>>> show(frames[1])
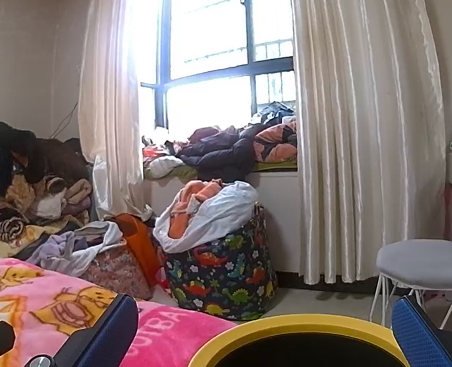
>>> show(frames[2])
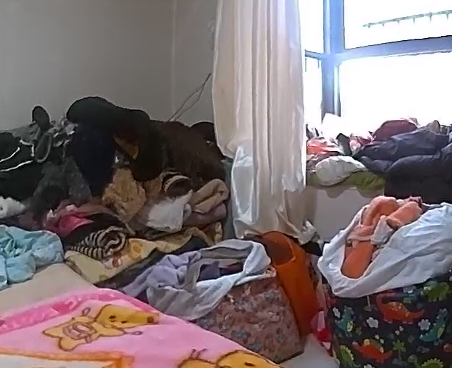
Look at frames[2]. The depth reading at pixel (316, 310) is one thousand seven hundred ninety-three millimetres.
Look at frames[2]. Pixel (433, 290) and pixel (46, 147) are one thousand six hundred fifty-seven millimetres apart.
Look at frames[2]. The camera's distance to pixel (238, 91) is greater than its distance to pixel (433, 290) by one thousand fourteen millimetres.
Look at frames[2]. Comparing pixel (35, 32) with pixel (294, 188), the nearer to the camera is pixel (294, 188).
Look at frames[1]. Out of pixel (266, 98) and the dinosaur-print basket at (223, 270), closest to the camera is the dinosaur-print basket at (223, 270).
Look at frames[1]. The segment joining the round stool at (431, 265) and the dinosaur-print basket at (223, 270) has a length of eight hundred twenty-eight millimetres.
